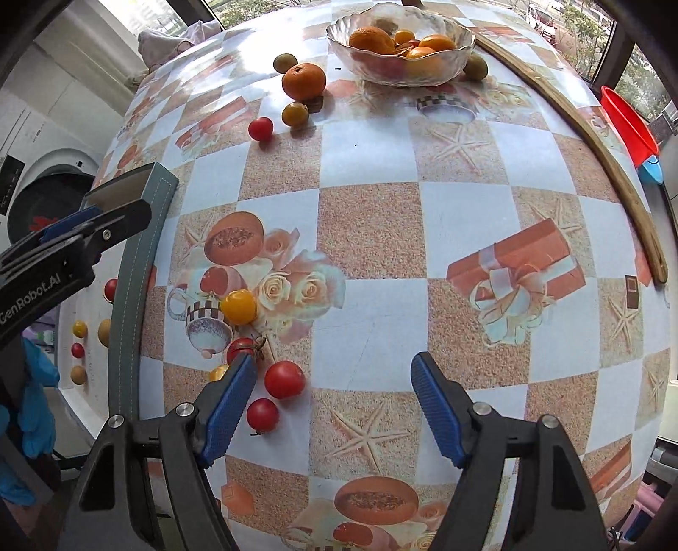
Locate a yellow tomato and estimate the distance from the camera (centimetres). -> x=238, y=306, 14.9 cm
